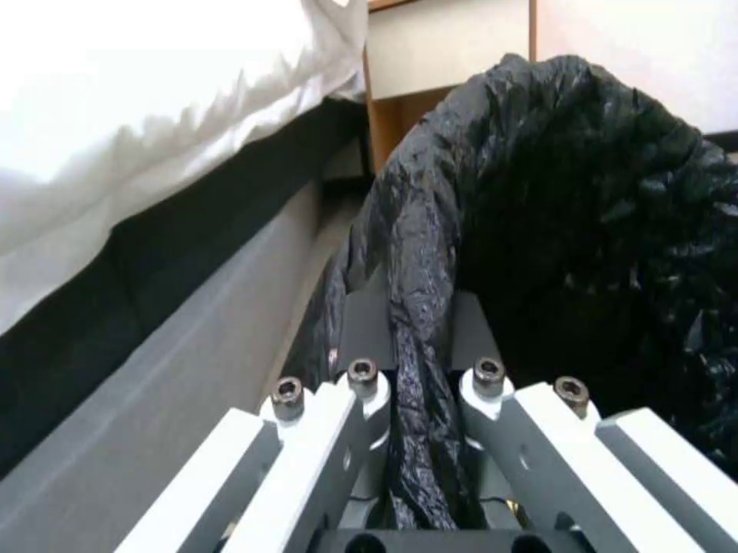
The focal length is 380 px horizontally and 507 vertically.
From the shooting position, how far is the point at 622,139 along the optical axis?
0.17 metres

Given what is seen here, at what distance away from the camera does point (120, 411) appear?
37.9cm

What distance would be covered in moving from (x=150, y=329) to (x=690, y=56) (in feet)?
4.32

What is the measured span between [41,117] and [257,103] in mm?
303

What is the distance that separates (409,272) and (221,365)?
1.569 feet

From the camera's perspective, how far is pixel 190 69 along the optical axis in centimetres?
41.7

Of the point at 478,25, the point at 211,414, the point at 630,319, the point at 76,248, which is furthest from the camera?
the point at 478,25

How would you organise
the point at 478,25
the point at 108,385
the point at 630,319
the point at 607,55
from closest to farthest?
the point at 630,319 < the point at 108,385 < the point at 478,25 < the point at 607,55

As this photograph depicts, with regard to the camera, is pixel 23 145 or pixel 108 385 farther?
pixel 108 385

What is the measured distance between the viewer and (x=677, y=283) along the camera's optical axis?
0.629 ft

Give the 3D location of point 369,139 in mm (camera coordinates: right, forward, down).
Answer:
(-6, 1289, -360)

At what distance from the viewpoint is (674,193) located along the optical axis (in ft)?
0.59

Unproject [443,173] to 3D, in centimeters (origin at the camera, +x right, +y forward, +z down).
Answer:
(2.5, 13.0, -2.7)

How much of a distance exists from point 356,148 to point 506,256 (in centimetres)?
118.6

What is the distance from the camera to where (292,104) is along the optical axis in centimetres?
65.6

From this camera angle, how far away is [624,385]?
217 mm

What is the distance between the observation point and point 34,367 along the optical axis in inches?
12.78

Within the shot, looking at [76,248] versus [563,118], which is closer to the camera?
[563,118]

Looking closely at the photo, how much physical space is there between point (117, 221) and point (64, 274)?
0.224 ft

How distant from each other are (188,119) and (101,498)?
301mm

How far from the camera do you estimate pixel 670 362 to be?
0.20 metres

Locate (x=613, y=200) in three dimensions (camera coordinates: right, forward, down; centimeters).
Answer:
(12.2, 18.9, -3.0)

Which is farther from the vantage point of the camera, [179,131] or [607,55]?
[607,55]
